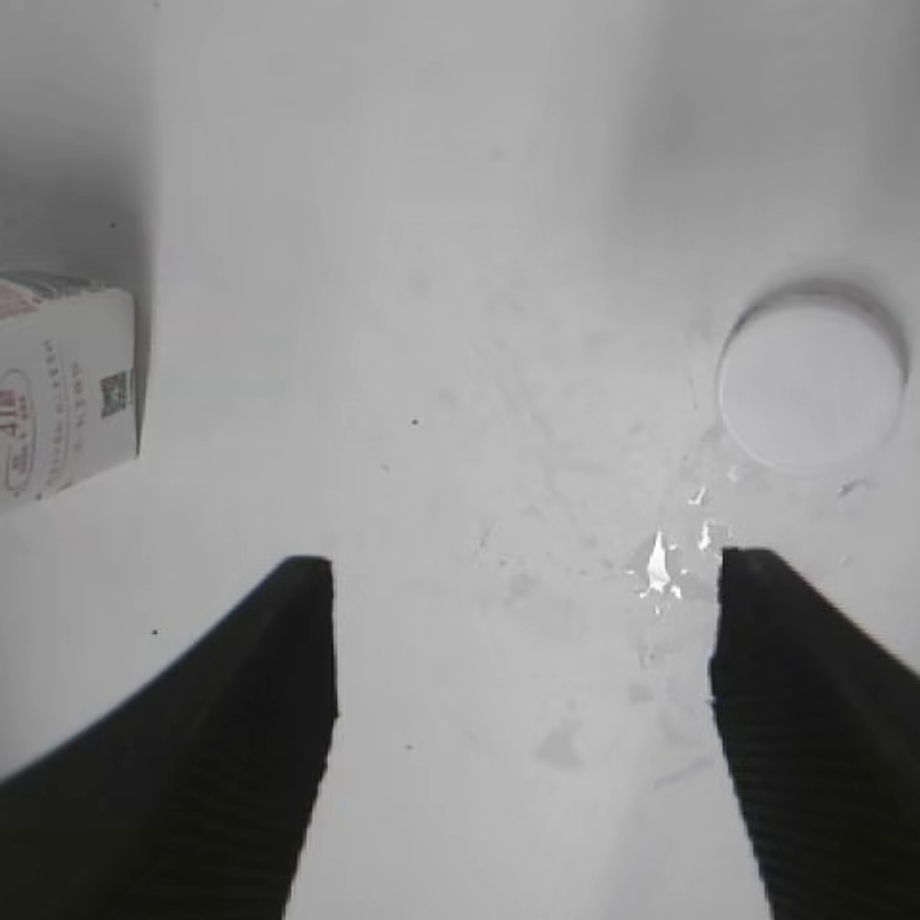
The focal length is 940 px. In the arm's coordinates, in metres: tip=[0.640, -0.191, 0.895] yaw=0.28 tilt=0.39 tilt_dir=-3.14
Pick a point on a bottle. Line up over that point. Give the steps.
Bottle: pixel (14, 395)
Where the gripper would land: (692, 389)
Offset right in the image ~ -0.148 m
Offset up in the image ~ -0.001 m
Image right, in the arm's axes = (cos(yaw), sin(yaw)) = (cos(0.28), sin(0.28)) = (0.961, 0.276)
Image up, in the arm's axes = (-sin(yaw), cos(yaw)) = (-0.276, 0.961)
Move = offset right * image right + offset up * image up = -0.148 * (0.961, 0.276) + (-0.001) * (-0.276, 0.961) = (-0.142, -0.042) m
Goal = tip + move = (0.640, -0.191) + (-0.142, -0.042) = (0.498, -0.233) m
Length of the move = sqrt((-0.142)**2 + (-0.042)**2) = 0.148 m
Already lined up (within 0.02 m)? 0.148 >= 0.02, so no
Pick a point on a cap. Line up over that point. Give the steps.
Cap: pixel (809, 380)
Where the gripper would land: (692, 389)
Offset right in the image ~ 0.026 m
Offset up in the image ~ 0.005 m
Image right, in the arm's axes = (cos(yaw), sin(yaw)) = (cos(0.28), sin(0.28)) = (0.961, 0.276)
Image up, in the arm's axes = (-sin(yaw), cos(yaw)) = (-0.276, 0.961)
Move = offset right * image right + offset up * image up = 0.026 * (0.961, 0.276) + 0.005 * (-0.276, 0.961) = (0.024, 0.012) m
Goal = tip + move = (0.640, -0.191) + (0.024, 0.012) = (0.664, -0.179) m
Length of the move = sqrt(0.024**2 + 0.012**2) = 0.027 m
Already lined up (within 0.02 m)? 0.027 >= 0.02, so no
